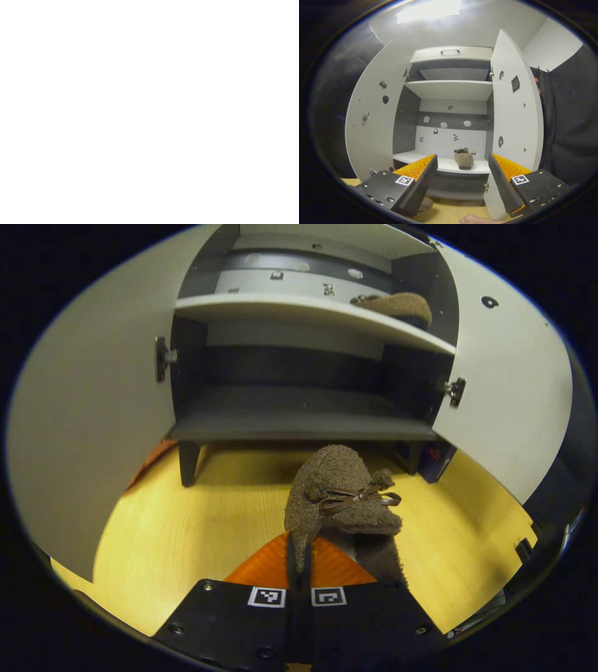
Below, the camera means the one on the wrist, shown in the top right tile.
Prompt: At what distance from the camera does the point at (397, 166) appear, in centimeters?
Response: 42.7cm

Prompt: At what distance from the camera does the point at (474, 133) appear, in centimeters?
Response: 62.9cm

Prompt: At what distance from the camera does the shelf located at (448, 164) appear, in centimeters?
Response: 40.9cm

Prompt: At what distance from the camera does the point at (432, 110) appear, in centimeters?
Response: 73.3cm

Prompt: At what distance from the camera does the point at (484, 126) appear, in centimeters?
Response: 62.7cm

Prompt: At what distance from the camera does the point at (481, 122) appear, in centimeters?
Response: 64.0cm

